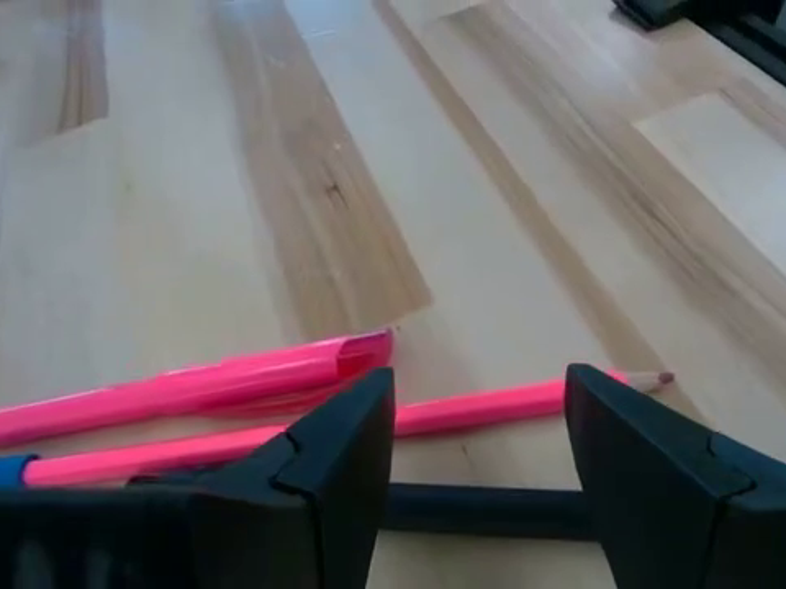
- Must the end effector translate rightward to align with the pink pen located at (x=279, y=382)?
- Nope.
- Which way is the pink pencil located at (x=469, y=411) from the hand, and how far along each of the hand's axes?
- Left 0.002 m, down 0.012 m, forward 0.013 m.
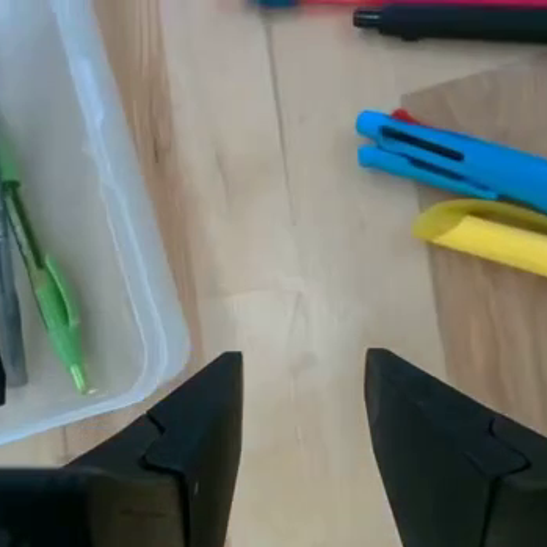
- Must the end effector translate rightward to align with the yellow pen located at (x=492, y=229)?
- Yep.
- Which way is the blue pen located at (x=467, y=165) from the hand, and how far along each of the hand's axes?
- Right 0.051 m, up 0.038 m, forward 0.057 m.
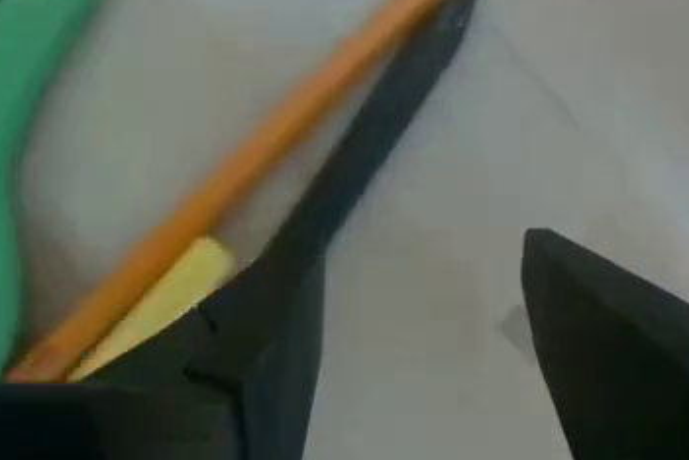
- Must the end effector translate rightward to align with the orange pencil?
- Nope.
